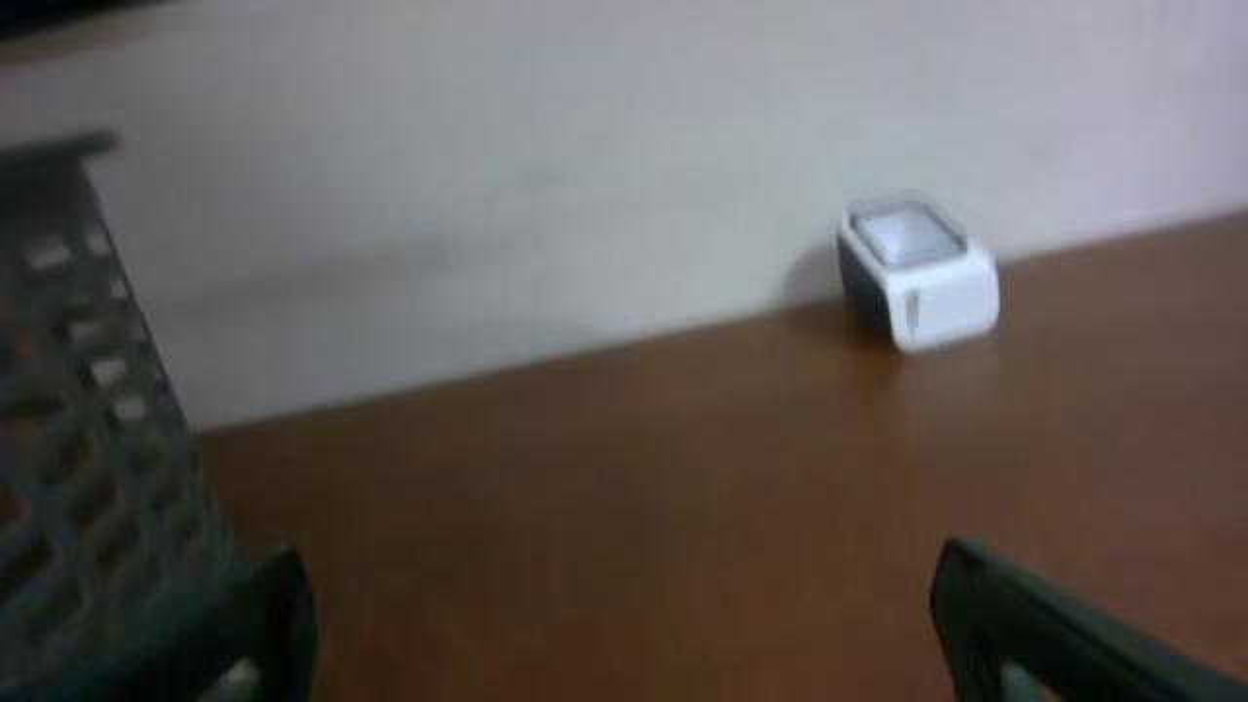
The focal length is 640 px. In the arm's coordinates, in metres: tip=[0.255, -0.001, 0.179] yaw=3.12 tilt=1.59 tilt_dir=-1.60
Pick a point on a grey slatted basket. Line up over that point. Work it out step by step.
Grey slatted basket: at (114, 537)
Where the gripper would land: below the picture
Offset right in the picture ≈ -0.242 m
Offset up in the picture ≈ 0.141 m
Picture right, in the arm's axes = (cos(yaw), sin(yaw)) = (cos(3.12), sin(3.12)) = (-1.000, 0.022)
Picture up, in the arm's axes = (-sin(yaw), cos(yaw)) = (-0.022, -1.000)
Move = offset right × picture right + offset up × picture up = -0.242 × (-1.000, 0.022) + 0.141 × (-0.022, -1.000) = (0.239, -0.146) m
Target = tip + move = (0.255, -0.001) + (0.239, -0.146) = (0.494, -0.147) m
Distance to move = √(0.239² + (-0.146)²) = 0.280 m
Lined up already (within 0.02 m)? 0.280 ≥ 0.02, so no
